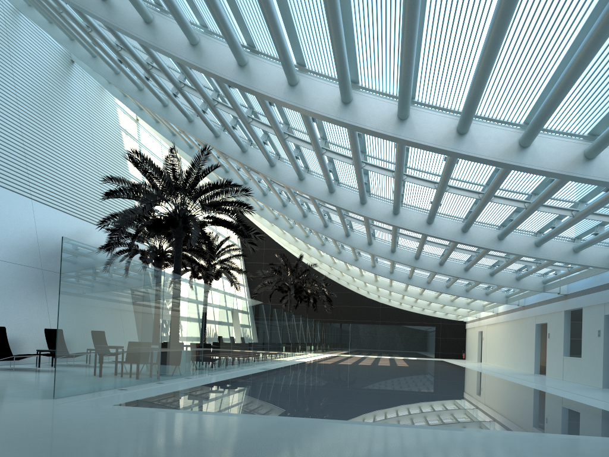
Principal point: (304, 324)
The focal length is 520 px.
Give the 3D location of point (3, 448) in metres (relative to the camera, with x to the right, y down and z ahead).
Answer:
(-2.80, 1.15, 4.82)

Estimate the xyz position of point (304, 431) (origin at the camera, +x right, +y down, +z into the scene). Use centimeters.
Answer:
(0, 130, 634)

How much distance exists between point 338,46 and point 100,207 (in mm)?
18819

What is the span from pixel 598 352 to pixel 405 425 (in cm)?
1183

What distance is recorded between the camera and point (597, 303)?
16402 mm

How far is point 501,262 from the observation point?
1828 cm

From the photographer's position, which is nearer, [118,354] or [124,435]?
[124,435]

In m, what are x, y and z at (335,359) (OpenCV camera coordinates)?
(1.98, 2.19, 32.84)

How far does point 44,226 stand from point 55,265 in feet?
4.71

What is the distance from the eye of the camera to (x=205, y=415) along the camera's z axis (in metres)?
7.29

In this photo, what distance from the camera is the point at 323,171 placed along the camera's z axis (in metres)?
12.9

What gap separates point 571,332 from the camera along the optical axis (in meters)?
21.0

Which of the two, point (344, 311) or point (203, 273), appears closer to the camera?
point (203, 273)

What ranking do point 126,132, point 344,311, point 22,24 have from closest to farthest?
1. point 22,24
2. point 126,132
3. point 344,311

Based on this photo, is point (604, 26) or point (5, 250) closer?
point (604, 26)

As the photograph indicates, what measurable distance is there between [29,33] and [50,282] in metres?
10.1

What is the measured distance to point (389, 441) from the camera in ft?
19.5

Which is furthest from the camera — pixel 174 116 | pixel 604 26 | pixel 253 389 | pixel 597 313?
pixel 597 313

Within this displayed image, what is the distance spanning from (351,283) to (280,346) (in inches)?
559

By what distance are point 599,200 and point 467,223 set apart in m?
3.84

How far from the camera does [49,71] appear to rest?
68.5 ft

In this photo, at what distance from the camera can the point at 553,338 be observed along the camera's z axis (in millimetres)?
20757

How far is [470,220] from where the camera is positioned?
503 inches
